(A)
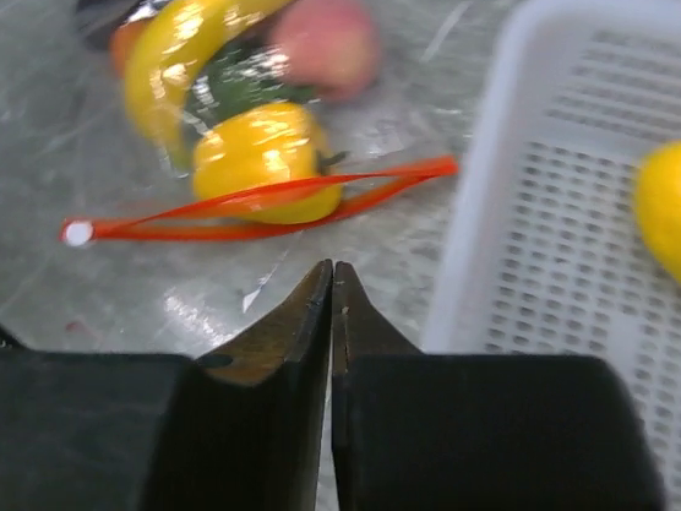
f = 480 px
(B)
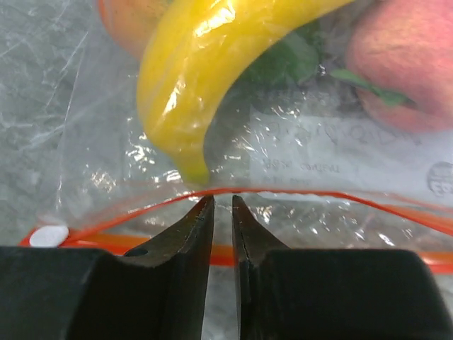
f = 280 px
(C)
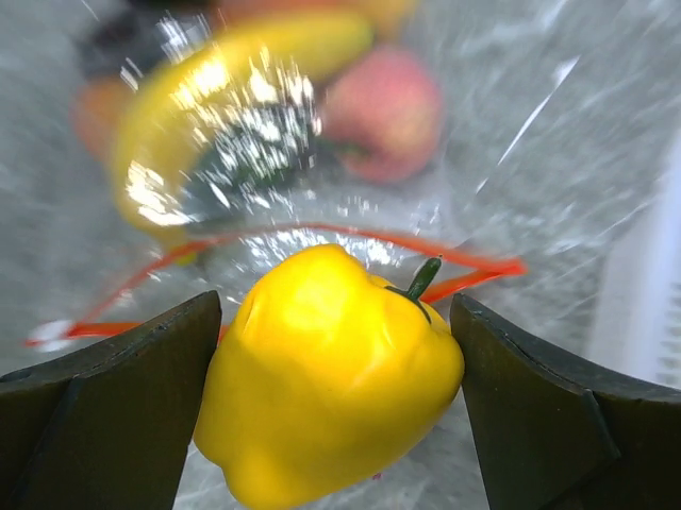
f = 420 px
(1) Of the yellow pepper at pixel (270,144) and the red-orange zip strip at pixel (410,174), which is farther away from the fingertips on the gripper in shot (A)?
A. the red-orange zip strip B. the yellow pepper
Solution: A
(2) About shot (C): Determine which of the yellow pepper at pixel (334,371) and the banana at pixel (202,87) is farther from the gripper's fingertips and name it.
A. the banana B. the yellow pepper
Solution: A
